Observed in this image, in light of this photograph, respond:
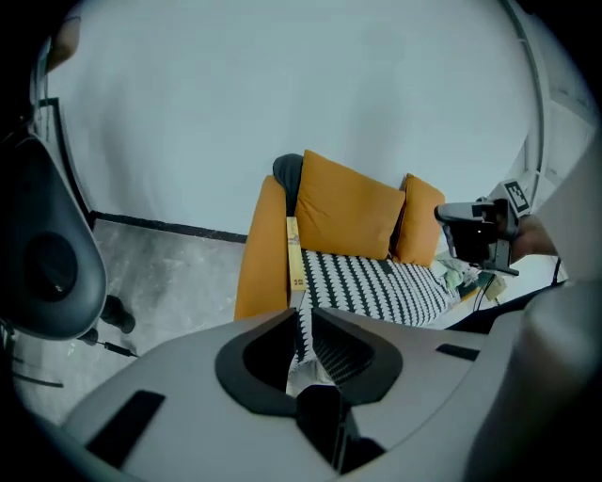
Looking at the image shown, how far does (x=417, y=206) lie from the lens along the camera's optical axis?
0.588 m

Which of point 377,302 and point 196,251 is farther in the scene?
point 196,251

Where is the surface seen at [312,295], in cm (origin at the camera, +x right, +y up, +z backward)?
(3.7, -18.1, -44.9)

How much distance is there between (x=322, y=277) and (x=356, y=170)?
1.830 ft

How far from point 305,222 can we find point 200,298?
862 mm

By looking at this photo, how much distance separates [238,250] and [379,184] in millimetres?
1046

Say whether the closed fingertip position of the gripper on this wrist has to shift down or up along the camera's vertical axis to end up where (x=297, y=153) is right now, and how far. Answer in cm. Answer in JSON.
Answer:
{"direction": "up", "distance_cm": 46.5}

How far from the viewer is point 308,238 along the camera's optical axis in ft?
1.834

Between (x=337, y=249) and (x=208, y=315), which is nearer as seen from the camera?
(x=337, y=249)

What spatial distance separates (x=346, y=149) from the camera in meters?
0.591

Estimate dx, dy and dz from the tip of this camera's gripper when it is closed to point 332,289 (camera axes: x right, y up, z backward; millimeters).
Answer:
(101, -120, -369)

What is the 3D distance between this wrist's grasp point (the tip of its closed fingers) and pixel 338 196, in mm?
484

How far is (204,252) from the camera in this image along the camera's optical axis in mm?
1015

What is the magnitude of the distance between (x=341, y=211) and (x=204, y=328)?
3.234 ft

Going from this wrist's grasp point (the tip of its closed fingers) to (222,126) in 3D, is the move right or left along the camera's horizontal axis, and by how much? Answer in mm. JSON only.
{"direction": "left", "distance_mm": 371}

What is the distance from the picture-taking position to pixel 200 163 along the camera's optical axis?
1.973ft

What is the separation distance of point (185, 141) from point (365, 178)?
2.861ft

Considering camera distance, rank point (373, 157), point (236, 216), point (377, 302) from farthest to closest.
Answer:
point (236, 216) > point (373, 157) > point (377, 302)

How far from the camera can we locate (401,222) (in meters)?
0.641

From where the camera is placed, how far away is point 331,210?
1.737 feet

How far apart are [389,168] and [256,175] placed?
2.323 ft

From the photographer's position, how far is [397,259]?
0.667 meters

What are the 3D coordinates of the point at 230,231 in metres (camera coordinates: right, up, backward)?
(-0.498, 0.065, -0.938)

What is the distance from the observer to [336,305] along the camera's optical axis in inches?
17.37

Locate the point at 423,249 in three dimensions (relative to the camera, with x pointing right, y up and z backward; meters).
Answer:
(0.667, -0.047, -0.634)

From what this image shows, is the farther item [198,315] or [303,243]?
[198,315]

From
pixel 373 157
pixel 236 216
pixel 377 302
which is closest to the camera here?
pixel 377 302
